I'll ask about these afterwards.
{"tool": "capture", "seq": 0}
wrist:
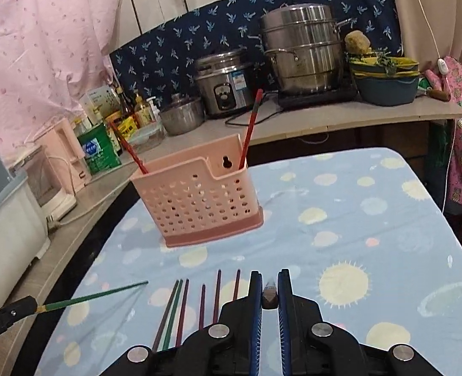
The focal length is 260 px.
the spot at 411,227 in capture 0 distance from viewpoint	305 millimetres
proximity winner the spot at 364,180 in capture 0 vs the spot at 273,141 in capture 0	The spot at 364,180 in capture 0
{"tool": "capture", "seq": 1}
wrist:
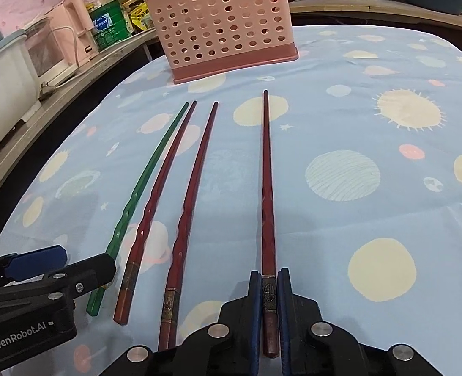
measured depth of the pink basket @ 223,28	298 millimetres
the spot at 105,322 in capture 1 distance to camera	135 millimetres
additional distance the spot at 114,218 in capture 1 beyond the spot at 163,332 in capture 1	79 millimetres
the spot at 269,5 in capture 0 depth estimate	973 millimetres
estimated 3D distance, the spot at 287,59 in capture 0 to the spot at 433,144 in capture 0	593 millimetres
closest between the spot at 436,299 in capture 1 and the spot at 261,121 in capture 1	The spot at 436,299 in capture 1
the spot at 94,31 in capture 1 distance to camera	672 millimetres
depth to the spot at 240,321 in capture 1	78 millimetres
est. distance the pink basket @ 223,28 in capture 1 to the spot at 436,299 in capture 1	353 millimetres
